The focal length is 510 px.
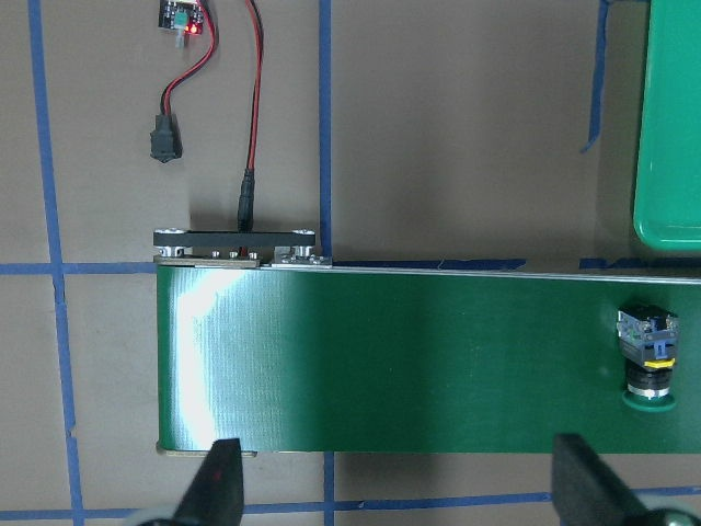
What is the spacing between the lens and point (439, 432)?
0.414m

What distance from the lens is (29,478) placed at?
477mm

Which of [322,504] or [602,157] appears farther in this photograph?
[322,504]

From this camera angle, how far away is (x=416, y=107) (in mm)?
448

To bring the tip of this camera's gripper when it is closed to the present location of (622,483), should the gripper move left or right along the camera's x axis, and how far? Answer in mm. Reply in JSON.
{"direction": "right", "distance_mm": 50}

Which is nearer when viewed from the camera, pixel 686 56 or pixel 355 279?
pixel 355 279

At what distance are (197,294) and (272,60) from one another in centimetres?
20.9

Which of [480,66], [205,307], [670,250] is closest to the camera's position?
[205,307]

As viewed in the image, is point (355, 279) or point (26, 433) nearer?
point (355, 279)

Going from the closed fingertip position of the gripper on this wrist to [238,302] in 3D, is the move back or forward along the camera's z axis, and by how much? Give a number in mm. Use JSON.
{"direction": "forward", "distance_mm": 231}

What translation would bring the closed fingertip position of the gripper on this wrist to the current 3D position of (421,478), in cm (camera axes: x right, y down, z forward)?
(5.4, 15.2, 33.9)

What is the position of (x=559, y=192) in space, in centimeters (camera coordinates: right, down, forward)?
(18.9, -6.7, 46.6)

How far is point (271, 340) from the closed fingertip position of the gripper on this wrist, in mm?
249

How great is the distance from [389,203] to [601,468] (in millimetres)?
354

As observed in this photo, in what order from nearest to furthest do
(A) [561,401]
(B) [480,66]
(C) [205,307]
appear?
1. (C) [205,307]
2. (A) [561,401]
3. (B) [480,66]

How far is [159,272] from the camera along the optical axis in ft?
1.264

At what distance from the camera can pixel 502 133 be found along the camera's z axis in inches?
17.93

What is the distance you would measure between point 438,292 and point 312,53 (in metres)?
0.230

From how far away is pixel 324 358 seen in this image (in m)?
0.401

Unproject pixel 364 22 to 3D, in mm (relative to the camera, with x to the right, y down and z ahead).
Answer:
(9, -208, 435)

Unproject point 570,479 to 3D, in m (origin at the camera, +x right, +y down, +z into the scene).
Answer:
(0.056, 0.056, 0.132)

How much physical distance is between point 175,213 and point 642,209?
41.3cm

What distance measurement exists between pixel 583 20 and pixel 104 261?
1.553 feet

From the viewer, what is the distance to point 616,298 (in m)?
0.406

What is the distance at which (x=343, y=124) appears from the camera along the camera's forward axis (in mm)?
446

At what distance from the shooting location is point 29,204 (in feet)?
1.445

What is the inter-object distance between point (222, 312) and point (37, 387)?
0.216m
